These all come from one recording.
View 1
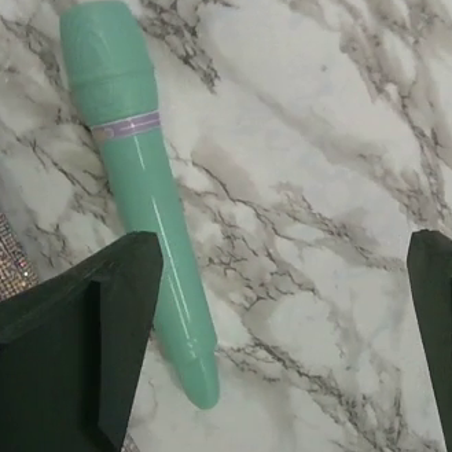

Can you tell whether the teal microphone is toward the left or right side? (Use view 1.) Left
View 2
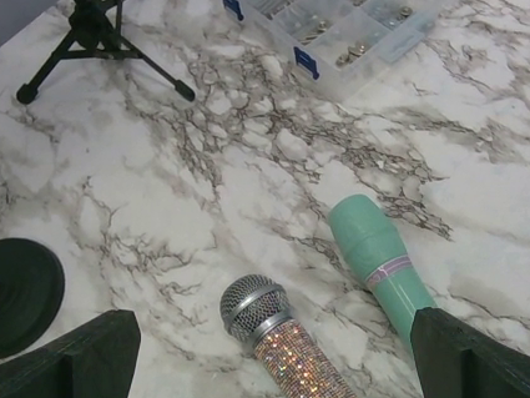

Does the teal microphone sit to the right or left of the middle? Right
